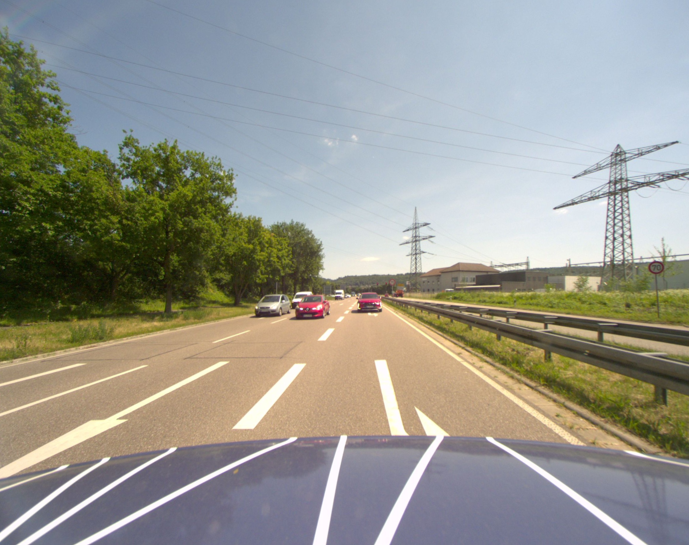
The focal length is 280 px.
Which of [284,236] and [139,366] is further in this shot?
[284,236]

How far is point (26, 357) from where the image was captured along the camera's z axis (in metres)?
7.63

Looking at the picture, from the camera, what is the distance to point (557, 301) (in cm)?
2640

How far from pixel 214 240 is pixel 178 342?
6.82 meters

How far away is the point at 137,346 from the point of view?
9841 mm

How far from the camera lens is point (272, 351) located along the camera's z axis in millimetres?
8289

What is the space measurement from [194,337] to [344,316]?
982 centimetres

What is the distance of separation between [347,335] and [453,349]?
13.6ft

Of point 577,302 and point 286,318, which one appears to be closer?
point 286,318

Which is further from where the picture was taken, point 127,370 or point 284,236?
point 284,236

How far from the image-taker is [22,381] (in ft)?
19.5

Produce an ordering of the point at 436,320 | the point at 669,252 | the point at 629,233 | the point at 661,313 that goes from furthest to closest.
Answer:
1. the point at 629,233
2. the point at 669,252
3. the point at 661,313
4. the point at 436,320

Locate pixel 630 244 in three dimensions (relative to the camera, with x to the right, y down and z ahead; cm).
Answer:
(4353, -421, 4396)

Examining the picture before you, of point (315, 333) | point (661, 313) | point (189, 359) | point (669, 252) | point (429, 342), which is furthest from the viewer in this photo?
point (669, 252)

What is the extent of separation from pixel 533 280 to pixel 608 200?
1260 inches

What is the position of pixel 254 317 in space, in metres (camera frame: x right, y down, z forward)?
(-6.62, 3.30, 20.57)

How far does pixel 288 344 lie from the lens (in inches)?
370

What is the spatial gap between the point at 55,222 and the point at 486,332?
65.1 ft

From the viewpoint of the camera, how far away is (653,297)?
21508 millimetres

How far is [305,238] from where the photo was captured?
4664 cm

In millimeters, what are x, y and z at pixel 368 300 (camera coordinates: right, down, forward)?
(1802, 2197, 21651)

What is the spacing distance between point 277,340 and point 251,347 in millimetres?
1257

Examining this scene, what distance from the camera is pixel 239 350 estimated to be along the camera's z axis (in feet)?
27.4
